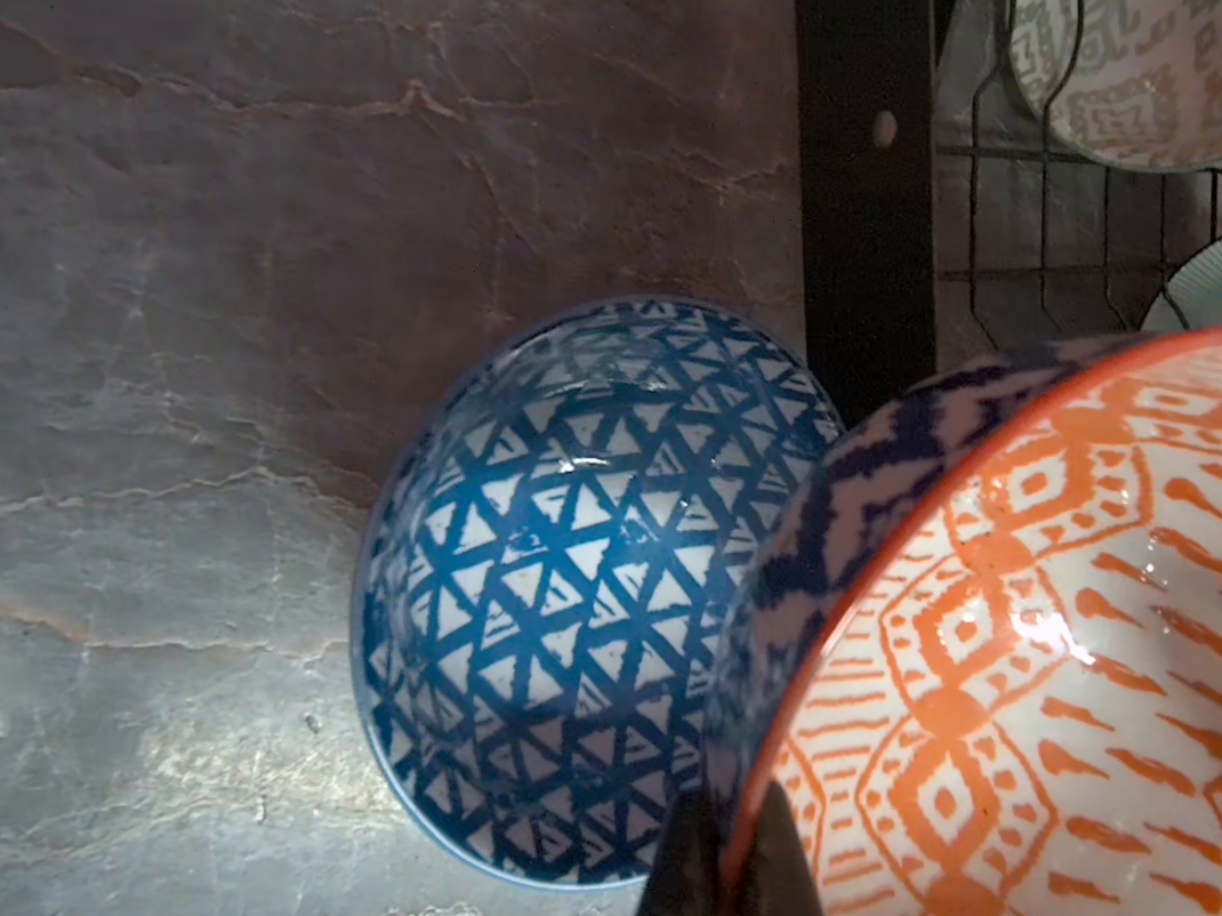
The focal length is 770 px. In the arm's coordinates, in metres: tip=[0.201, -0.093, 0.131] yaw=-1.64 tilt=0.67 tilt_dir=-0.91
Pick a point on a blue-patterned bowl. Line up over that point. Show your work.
Blue-patterned bowl: at (578, 511)
Going straight down, the gripper lands at: (507, 616)
Error right in the image ≈ 0.015 m
Error up in the image ≈ 0.021 m
Image right, in the arm's axes = (cos(yaw), sin(yaw)) = (cos(-1.64), sin(-1.64)) = (-0.069, -0.998)
Image up, in the arm's axes = (-sin(yaw), cos(yaw)) = (0.998, -0.069)
Move = error right × image right + error up × image up = 0.015 × (-0.069, -0.998) + 0.021 × (0.998, -0.069) = (0.020, -0.016) m
Goal = tip + move = (0.201, -0.093) + (0.020, -0.016) = (0.221, -0.109) m
Distance to move = √(0.020² + (-0.016)²) = 0.026 m
Lined up to begin with (within 0.02 m)? 0.026 ≥ 0.02, so no
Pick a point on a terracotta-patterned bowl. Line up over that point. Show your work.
Terracotta-patterned bowl: at (1088, 586)
Going straight down, the gripper lands at: (507, 616)
Error right in the image ≈ 0.087 m
Error up in the image ≈ 0.013 m
Image right, in the arm's axes = (cos(yaw), sin(yaw)) = (cos(-1.64), sin(-1.64)) = (-0.069, -0.998)
Image up, in the arm's axes = (-sin(yaw), cos(yaw)) = (0.998, -0.069)
Move = error right × image right + error up × image up = 0.087 × (-0.069, -0.998) + 0.013 × (0.998, -0.069) = (0.007, -0.088) m
Goal = tip + move = (0.201, -0.093) + (0.007, -0.088) = (0.208, -0.181) m
Distance to move = √(0.007² + (-0.088)²) = 0.088 m
Lined up to begin with (within 0.02 m)? 0.088 ≥ 0.02, so no
